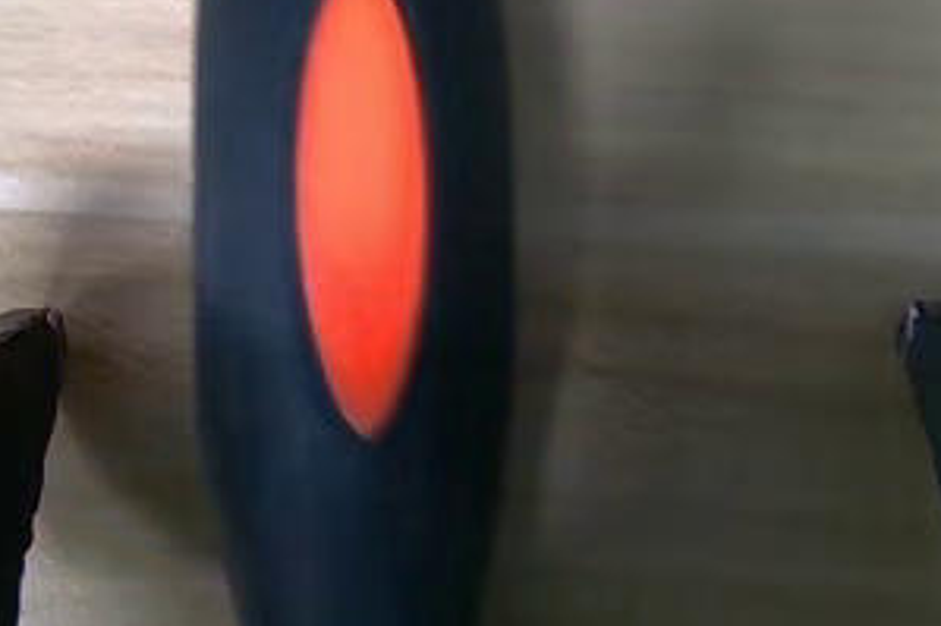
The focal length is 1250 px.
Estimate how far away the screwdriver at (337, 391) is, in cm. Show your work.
Real span ≈ 2.3 cm
Edges: (199, 391), (508, 391)
Span in the image = 508 − 199 = 309 px
Distance = focal length × real span / span in the image = 1250 × 2.3 / 309 = 9.3 cm
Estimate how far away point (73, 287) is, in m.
0.110
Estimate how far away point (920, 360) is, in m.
0.095
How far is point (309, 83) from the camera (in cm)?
9.1
